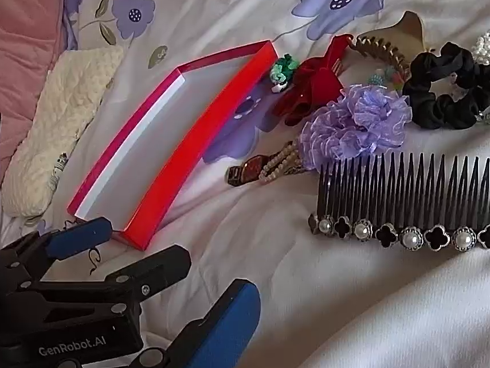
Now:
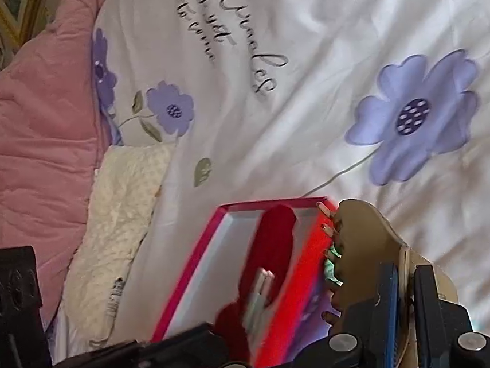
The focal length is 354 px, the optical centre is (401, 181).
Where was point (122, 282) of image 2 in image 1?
[66, 157]
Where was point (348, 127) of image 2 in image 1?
[294, 6]
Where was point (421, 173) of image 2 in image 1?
[346, 26]
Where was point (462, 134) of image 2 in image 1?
[379, 4]
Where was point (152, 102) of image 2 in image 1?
[116, 6]
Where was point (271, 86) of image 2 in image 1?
out of view
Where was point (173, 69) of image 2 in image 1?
out of view
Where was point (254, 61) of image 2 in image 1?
out of view
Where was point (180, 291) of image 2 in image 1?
[133, 127]
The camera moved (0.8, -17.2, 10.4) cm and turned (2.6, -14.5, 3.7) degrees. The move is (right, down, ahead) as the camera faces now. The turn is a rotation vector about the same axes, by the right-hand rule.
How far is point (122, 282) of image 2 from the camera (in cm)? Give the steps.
Match in image 1: (66, 157)
Lens distortion: too large to triangulate
Depth by eye ≈ 48.5 cm
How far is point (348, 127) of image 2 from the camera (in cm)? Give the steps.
Match in image 1: (294, 6)
Lens distortion: too large to triangulate
Depth by eye ≈ 40.6 cm
